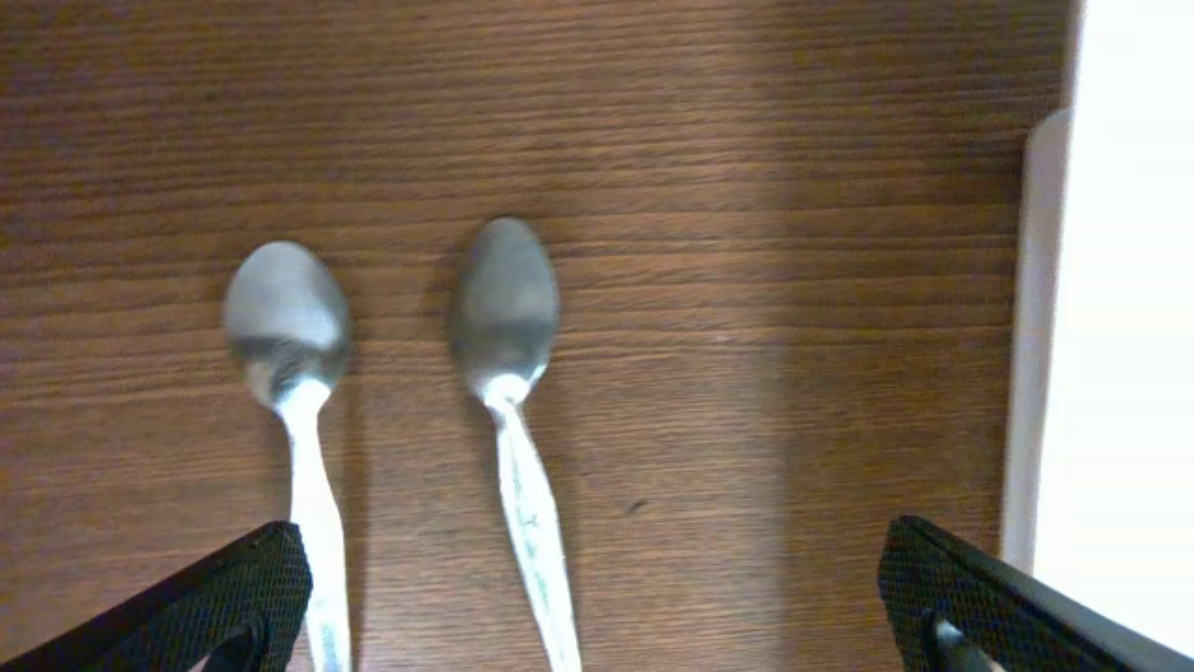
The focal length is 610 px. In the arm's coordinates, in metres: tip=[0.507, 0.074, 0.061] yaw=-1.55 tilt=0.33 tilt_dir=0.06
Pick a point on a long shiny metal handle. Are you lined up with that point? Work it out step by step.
Long shiny metal handle: at (528, 503)
Spot straight below the gripper: (598, 434)
Gap right in the image ≈ -0.017 m
Gap up in the image ≈ -0.016 m
Image right, in the arm's axes = (cos(yaw), sin(yaw)) = (cos(-1.55), sin(-1.55)) = (0.021, -1.000)
Image up, in the arm's axes = (-sin(yaw), cos(yaw)) = (1.000, 0.021)
Move = gap right · image right + gap up · image up = -0.017 · (0.021, -1.000) + (-0.016) · (1.000, 0.021) = (-0.016, 0.017) m
Goal = tip + move = (0.507, 0.074) + (-0.016, 0.017) = (0.491, 0.091) m
Length of the move = √((-0.016)² + 0.017²) = 0.023 m
Lined up (within 0.02 m)? 0.023 ≥ 0.02, so no
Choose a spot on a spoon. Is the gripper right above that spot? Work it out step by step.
Spoon: at (284, 301)
Spot straight below the gripper: (598, 434)
Gap right in the image ≈ -0.075 m
Gap up in the image ≈ 0.035 m
Image right, in the arm's axes = (cos(yaw), sin(yaw)) = (cos(-1.55), sin(-1.55)) = (0.021, -1.000)
Image up, in the arm's axes = (-sin(yaw), cos(yaw)) = (1.000, 0.021)
Move = gap right · image right + gap up · image up = -0.075 · (0.021, -1.000) + 0.035 · (1.000, 0.021) = (0.033, 0.076) m
Goal = tip + move = (0.507, 0.074) + (0.033, 0.076) = (0.540, 0.150) m
Length of the move = √(0.033² + 0.076²) = 0.083 m
Lined up (within 0.02 m)? 0.083 ≥ 0.02, so no
